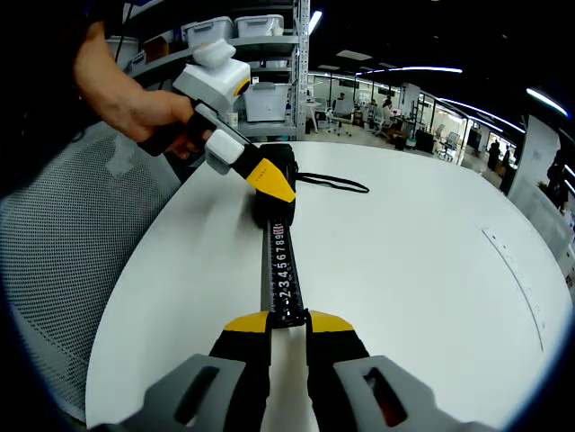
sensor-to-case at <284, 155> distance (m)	0.21
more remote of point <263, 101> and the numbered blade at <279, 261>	point <263, 101>
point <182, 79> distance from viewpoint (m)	0.13
